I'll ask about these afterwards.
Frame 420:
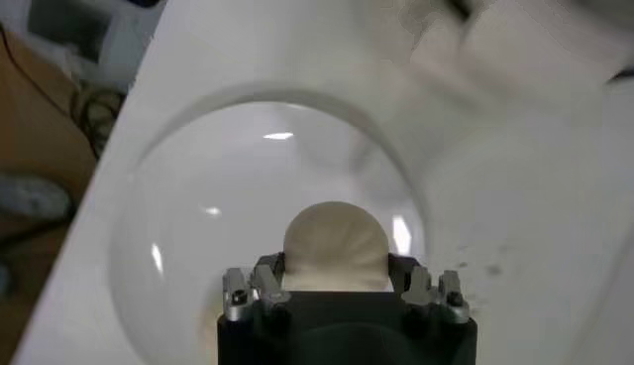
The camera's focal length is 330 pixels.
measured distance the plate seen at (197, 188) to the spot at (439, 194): 0.258 m
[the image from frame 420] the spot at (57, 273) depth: 0.328 m
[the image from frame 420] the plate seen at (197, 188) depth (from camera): 0.330 m
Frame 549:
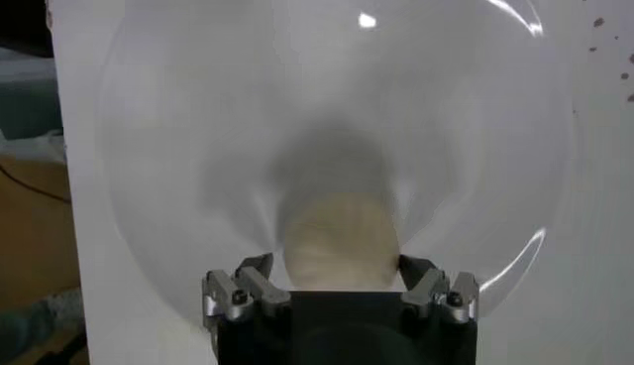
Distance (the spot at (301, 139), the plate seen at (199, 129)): 0.072 m
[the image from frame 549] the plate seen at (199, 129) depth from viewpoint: 0.231 m
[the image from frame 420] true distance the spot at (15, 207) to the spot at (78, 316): 0.888 m
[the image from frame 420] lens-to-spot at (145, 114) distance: 0.323 m
